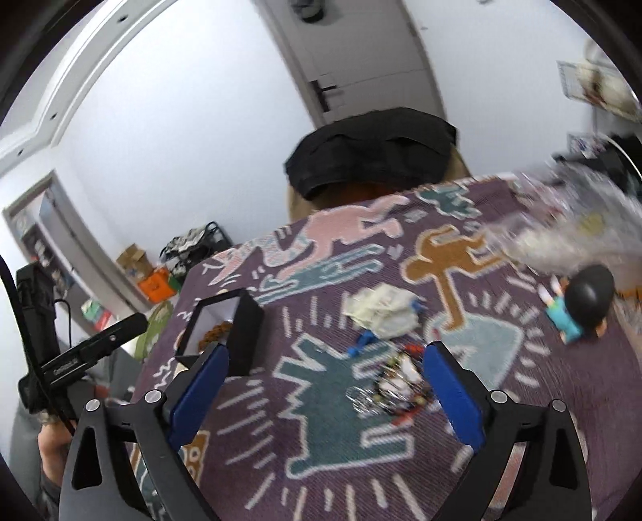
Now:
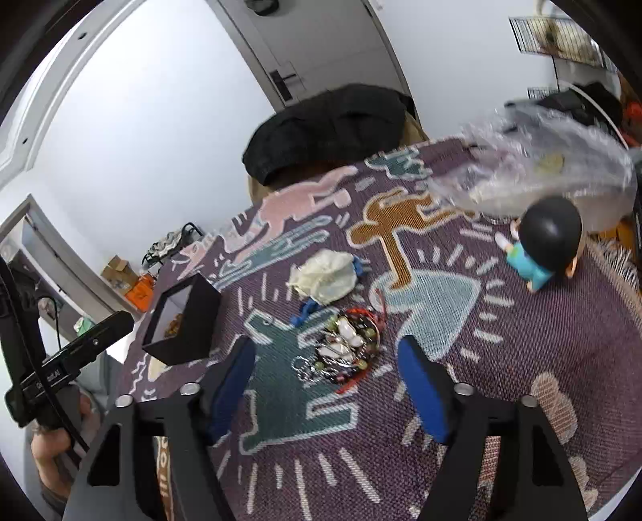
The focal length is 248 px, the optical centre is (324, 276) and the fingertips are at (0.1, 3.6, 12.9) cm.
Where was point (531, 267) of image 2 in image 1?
[567, 321]
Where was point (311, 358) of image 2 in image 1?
[369, 390]
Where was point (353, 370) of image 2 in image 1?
[411, 404]
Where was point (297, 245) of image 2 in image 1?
[348, 272]
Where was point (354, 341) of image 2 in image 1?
[412, 377]
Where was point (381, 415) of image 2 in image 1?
[434, 446]
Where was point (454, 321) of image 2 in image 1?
[499, 364]
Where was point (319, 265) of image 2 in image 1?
[379, 300]
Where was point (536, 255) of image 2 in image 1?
[573, 312]
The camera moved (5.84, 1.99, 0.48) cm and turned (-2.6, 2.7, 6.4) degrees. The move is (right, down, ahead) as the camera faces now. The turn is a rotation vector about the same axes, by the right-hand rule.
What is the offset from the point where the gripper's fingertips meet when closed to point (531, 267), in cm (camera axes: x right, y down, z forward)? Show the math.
Match in image 1: (567, 321)
Lens distortion: too large to triangulate
Estimated depth ≈ 16.2 cm
Right of the camera ≈ 18.2 cm
Down from the camera ≈ -0.8 cm
From the fingertips = (right, down, depth) - fingertips = (18.2, -0.8, 16.2) - (0.1, 3.6, 12.9) = (18.1, -4.4, 3.3) cm
Between the fingers? no
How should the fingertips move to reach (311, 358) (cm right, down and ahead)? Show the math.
Match in image 1: (369, 390)
Lens distortion: too large to triangulate
Estimated depth ≈ 23.4 cm
Right of the camera ≈ -1.3 cm
Down from the camera ≈ 8.1 cm
From the fingertips = (right, down, depth) - fingertips = (-1.3, 8.1, 23.4) - (0.1, 3.6, 12.9) = (-1.4, 4.5, 10.5) cm
Between the fingers? no
